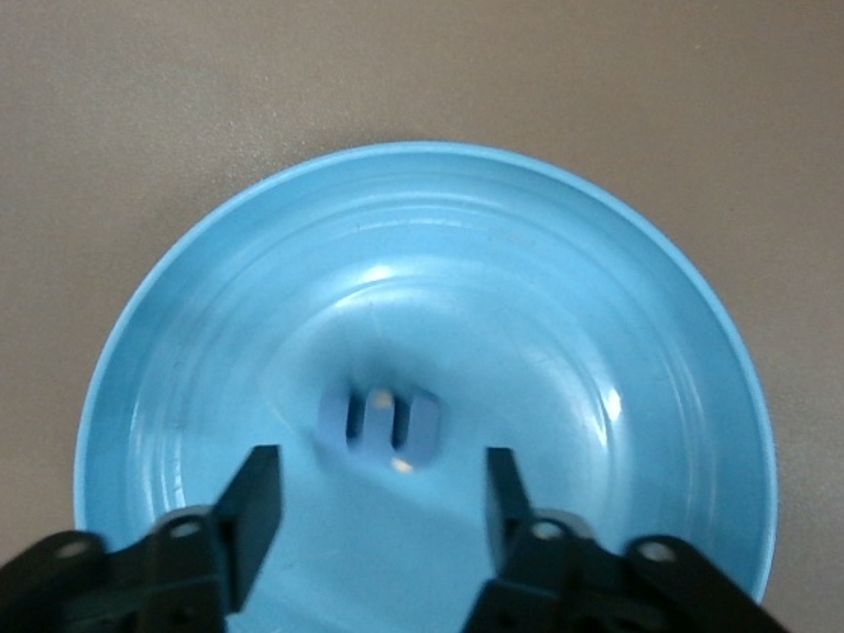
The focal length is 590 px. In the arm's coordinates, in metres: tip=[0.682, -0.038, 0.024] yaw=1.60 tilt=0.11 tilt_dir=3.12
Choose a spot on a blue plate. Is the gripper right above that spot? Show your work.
Blue plate: pixel (468, 284)
Spot straight below the gripper: (384, 474)
Offset right in the image ≈ 0.028 m
Offset up in the image ≈ 0.059 m
Image right, in the arm's axes = (cos(yaw), sin(yaw)) = (cos(1.60), sin(1.60)) = (-0.029, 1.000)
Image up, in the arm's axes = (-sin(yaw), cos(yaw)) = (-1.000, -0.029)
Move = offset right × image right + offset up × image up = 0.028 × (-0.029, 1.000) + 0.059 × (-1.000, -0.029) = (-0.060, 0.026) m
New position = tip + move = (0.682, -0.038) + (-0.060, 0.026) = (0.622, -0.012) m
Length of the move = √((-0.060)² + 0.026²) = 0.065 m
Lined up (within 0.02 m)? 0.065 ≥ 0.02, so no
